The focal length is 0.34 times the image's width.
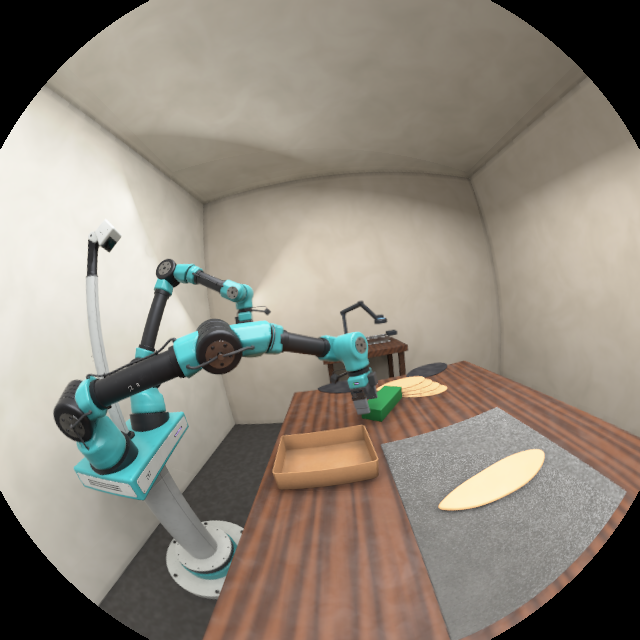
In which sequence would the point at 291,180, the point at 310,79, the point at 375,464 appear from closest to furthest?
the point at 375,464, the point at 310,79, the point at 291,180

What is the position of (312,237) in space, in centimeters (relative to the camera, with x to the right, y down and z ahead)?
(-7.4, -81.3, 204.8)

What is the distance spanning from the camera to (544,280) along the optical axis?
1.25m

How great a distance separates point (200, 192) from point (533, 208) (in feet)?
11.00

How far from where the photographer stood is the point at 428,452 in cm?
43.7

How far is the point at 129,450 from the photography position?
14.49 inches

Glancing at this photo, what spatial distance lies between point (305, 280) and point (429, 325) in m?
1.35

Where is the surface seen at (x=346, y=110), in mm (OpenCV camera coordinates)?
(193, -1523, 1059)

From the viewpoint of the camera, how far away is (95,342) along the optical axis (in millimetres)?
440

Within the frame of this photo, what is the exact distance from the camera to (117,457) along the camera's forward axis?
31.8 centimetres

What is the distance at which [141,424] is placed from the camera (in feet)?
1.80

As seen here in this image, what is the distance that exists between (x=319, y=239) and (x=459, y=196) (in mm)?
1827

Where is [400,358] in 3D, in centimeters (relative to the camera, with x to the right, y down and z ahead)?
(64.2, 30.7, 164.4)

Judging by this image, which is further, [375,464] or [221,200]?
[221,200]

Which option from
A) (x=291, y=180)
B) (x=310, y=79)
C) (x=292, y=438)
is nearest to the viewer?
(x=292, y=438)

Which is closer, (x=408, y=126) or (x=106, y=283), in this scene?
(x=106, y=283)

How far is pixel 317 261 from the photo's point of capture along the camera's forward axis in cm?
206.2

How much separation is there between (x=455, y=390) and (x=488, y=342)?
6.473ft

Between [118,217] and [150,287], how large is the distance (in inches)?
22.46

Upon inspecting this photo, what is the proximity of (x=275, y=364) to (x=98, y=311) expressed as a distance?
176.3 centimetres

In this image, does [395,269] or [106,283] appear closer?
[106,283]

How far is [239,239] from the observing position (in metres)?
2.07

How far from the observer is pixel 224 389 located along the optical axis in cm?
215.5
